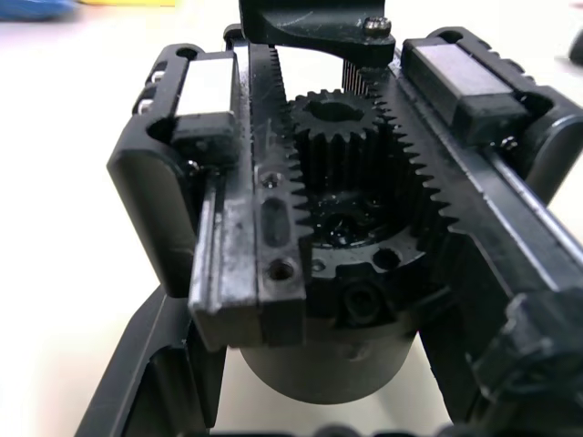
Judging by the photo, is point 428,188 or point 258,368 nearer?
point 428,188

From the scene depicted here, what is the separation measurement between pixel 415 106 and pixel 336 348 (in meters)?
0.046

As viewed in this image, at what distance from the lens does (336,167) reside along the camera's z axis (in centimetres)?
6.7

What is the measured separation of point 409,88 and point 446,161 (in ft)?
0.064

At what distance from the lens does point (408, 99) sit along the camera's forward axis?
66mm

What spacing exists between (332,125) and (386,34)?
0.079 feet

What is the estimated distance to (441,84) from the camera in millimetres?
61

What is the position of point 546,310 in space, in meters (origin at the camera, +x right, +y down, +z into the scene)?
(0.033, 0.012, 0.046)

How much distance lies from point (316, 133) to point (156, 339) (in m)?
0.046

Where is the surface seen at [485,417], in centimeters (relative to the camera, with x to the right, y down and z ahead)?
(3.4, 3.5, 6.1)

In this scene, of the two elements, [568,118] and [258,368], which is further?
[258,368]

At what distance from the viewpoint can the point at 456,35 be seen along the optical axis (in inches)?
2.80

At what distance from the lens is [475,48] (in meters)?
0.068

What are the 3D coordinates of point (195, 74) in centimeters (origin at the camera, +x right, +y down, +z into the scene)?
(-1.7, -2.6, 6.5)

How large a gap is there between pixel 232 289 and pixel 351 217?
28mm

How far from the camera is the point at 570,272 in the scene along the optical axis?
0.159 ft

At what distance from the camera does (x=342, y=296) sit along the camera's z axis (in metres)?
0.058

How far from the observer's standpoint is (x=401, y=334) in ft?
0.211

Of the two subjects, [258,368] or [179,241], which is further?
[258,368]

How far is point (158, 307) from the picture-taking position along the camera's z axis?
67 millimetres

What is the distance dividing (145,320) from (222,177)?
0.101ft
